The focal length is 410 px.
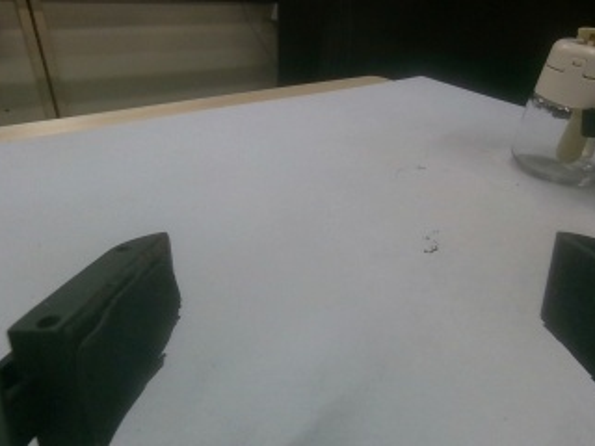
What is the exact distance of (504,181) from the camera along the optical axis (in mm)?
355

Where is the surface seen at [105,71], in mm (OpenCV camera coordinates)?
(-652, -515, 1400)

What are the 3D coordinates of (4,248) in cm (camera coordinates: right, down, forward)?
(-16.6, 1.4, 23.6)

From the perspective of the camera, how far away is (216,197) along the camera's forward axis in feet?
0.97

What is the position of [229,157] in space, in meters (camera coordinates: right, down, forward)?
(-0.059, -0.057, 0.355)

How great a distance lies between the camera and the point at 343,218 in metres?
0.28

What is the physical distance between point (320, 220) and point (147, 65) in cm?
143.7

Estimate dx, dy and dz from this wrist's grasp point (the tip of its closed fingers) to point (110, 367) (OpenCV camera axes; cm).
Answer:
(-4.6, 1.6, -4.6)

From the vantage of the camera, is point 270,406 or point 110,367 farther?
point 270,406

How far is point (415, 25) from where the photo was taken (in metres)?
0.90

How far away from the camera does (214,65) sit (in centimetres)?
164.6

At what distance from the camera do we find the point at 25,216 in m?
0.26

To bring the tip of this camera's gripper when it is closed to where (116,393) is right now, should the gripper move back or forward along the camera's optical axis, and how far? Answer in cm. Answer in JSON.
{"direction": "back", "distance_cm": 4.5}

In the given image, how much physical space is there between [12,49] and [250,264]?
138.4 cm

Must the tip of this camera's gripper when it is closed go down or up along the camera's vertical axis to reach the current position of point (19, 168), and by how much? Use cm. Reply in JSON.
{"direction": "up", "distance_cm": 4.9}

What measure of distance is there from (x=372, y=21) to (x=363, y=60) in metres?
0.10

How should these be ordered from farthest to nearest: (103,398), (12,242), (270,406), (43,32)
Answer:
(43,32)
(12,242)
(270,406)
(103,398)

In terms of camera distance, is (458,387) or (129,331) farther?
(458,387)

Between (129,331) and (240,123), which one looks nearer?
(129,331)

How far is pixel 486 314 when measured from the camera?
8.35 inches

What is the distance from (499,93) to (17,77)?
53.11 inches

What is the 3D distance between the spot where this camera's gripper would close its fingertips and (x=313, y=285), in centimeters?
11.6

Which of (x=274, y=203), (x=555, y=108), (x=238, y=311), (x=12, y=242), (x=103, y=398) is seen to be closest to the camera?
(x=103, y=398)

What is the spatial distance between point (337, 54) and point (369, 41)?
0.18 m

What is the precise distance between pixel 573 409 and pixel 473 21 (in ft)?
2.59

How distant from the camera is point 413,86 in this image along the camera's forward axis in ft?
2.06

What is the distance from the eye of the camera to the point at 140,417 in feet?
0.51
